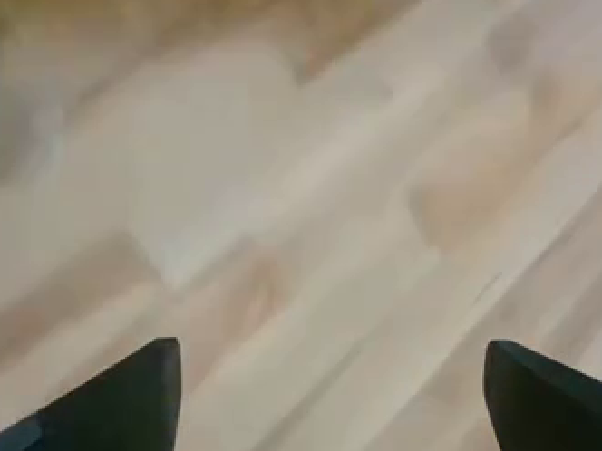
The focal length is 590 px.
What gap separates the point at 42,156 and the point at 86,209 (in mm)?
33

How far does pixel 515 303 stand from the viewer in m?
0.417

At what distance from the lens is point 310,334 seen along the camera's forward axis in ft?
1.106

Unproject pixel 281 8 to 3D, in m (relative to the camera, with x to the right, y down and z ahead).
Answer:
(-0.012, -0.135, 0.374)

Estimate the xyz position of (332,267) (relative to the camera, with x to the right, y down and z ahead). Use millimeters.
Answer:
(19, 25, 353)

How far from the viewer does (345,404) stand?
13.31 inches

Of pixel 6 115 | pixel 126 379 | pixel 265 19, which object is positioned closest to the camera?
pixel 126 379

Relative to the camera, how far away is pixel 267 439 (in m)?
0.312

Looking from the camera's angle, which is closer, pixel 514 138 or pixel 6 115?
pixel 6 115

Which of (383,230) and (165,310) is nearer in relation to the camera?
(165,310)

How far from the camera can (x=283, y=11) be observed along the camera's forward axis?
37.4cm

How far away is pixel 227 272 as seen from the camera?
321 mm

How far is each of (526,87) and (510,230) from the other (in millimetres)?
120

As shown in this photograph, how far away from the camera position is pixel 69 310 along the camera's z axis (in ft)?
0.914

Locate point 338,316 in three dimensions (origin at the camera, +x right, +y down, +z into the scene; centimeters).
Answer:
(2.2, 5.4, 34.8)

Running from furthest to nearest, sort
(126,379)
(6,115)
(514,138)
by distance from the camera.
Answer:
1. (514,138)
2. (6,115)
3. (126,379)

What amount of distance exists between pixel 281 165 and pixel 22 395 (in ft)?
0.610

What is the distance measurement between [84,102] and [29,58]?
33mm

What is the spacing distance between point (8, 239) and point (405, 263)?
232mm

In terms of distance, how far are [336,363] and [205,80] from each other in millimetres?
180

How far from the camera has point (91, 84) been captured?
0.307 m

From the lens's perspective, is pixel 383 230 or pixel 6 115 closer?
pixel 6 115

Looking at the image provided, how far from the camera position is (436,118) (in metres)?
0.417
